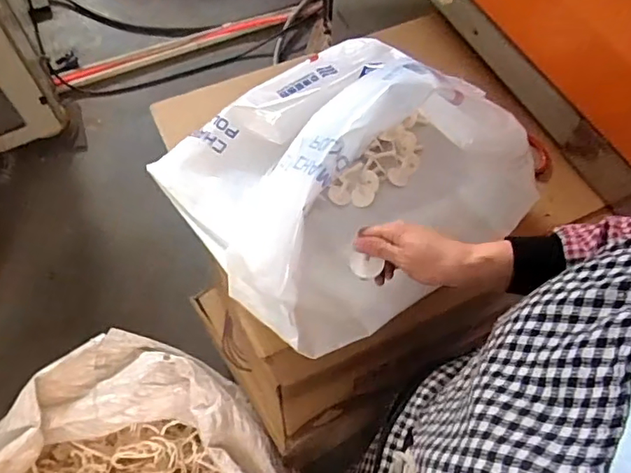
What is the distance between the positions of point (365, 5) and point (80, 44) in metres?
1.56

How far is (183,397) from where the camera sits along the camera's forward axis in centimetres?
100.7

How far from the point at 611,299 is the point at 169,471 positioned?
1031mm

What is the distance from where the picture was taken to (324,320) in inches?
26.51

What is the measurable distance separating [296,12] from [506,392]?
2422mm

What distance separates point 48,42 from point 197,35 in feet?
2.29

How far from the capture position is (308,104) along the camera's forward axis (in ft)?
2.62

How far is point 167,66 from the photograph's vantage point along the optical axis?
253.4 cm

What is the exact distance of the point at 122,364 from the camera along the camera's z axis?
106.4 centimetres

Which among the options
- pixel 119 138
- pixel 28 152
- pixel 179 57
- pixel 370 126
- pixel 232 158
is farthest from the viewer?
pixel 179 57

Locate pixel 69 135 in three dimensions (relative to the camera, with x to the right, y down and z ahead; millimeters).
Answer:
(-996, -409, 2165)

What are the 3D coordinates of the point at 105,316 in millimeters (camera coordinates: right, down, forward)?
(-727, 278, 1856)

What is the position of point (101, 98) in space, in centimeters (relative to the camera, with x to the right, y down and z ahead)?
(-94.9, -61.2, 236.7)

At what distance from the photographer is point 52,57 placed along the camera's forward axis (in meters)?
2.49

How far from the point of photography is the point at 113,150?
2234 mm

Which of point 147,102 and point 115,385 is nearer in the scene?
point 115,385

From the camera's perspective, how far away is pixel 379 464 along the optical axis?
49.4 cm

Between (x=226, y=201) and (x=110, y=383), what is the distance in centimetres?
45.9

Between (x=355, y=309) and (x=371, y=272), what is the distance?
163 millimetres

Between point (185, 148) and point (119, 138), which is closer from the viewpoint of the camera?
point (185, 148)

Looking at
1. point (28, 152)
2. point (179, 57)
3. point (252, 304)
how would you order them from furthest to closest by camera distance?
1. point (179, 57)
2. point (28, 152)
3. point (252, 304)

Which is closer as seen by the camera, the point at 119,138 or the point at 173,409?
the point at 173,409

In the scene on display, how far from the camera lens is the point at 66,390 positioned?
99.4 centimetres
